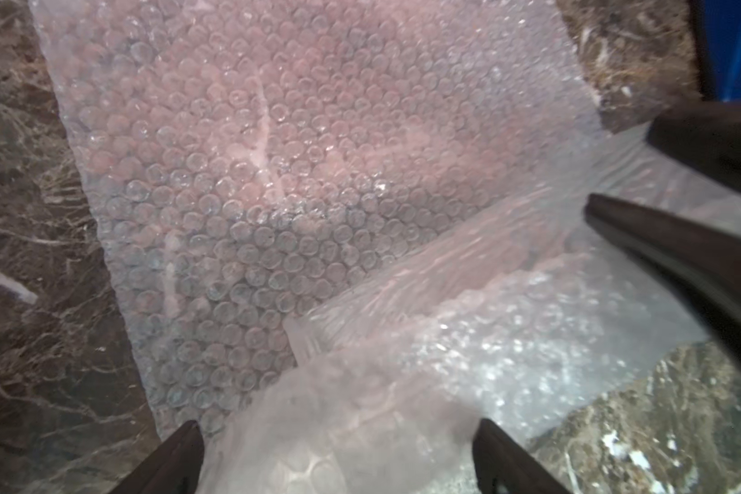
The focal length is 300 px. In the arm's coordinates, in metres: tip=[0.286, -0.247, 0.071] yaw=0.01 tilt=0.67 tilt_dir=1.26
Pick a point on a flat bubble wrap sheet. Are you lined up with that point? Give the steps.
Flat bubble wrap sheet: pixel (285, 164)
Going straight down, the gripper lands at: (309, 393)
Gap right in the image ≈ -0.014 m
Gap up in the image ≈ 0.107 m
Image right, in the arm's axes = (cos(yaw), sin(yaw)) = (cos(0.01), sin(0.01)) = (1.000, 0.010)
Image up, in the arm's axes = (-sin(yaw), cos(yaw)) = (-0.010, 1.000)
Move = gap right × image right + gap up × image up = -0.014 × (1.000, 0.010) + 0.107 × (-0.010, 1.000) = (-0.015, 0.107) m
Target = tip + move = (0.286, -0.247) + (-0.015, 0.107) = (0.271, -0.140) m
Distance to move = √((-0.015)² + 0.107²) = 0.108 m
Lined up (within 0.02 m)? 0.108 ≥ 0.02, so no
